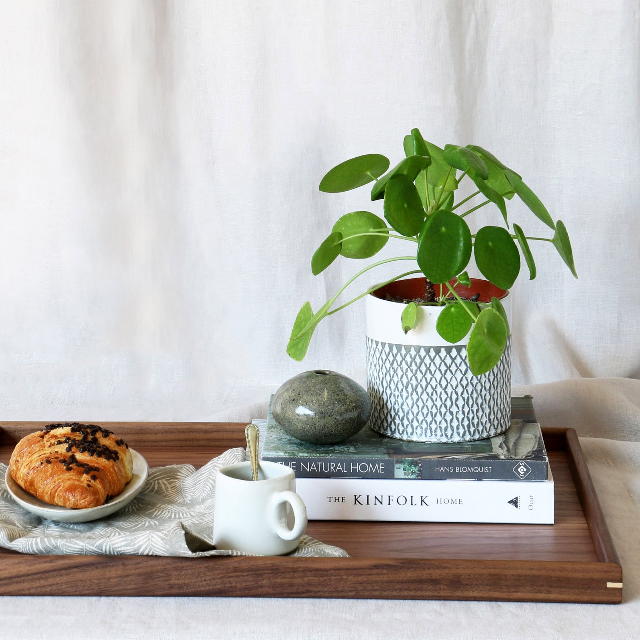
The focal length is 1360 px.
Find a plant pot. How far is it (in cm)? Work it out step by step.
Position in the image: (430, 371)
Edges: (377, 290), (473, 437)
Size in pixels = √((473 − 377)² + (437 − 290)²) = 176 px
Actual size ≈ 17.2 cm
Distance = focal length × actual size / size in pixels = 1360 × 17.2 / 176 = 132.9 cm
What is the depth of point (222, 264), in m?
1.787
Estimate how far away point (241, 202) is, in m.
1.757
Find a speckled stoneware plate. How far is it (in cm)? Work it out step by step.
Position in the image: (83, 512)
Edges: (19, 504), (144, 483)
Size in pixels = √((144 − 19)² + (504 − 483)²) = 127 px
Actual size ≈ 11.9 cm
Distance = focal length × actual size / size in pixels = 1360 × 11.9 / 127 = 127.4 cm
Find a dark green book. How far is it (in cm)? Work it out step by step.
Position in the image: (415, 454)
Edges: (261, 457), (545, 452)
Size in pixels = √((545 − 261)² + (457 − 452)²) = 284 px
Actual size ≈ 27.0 cm
Distance = focal length × actual size / size in pixels = 1360 × 27.0 / 284 = 129.3 cm
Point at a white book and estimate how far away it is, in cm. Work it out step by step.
Position in the image: (431, 498)
Edges: (296, 491), (553, 503)
Size in pixels = √((553 − 296)² + (503 − 491)²) = 257 px
Actual size ≈ 24.4 cm
Distance = focal length × actual size / size in pixels = 1360 × 24.4 / 257 = 129.1 cm
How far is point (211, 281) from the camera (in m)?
1.799
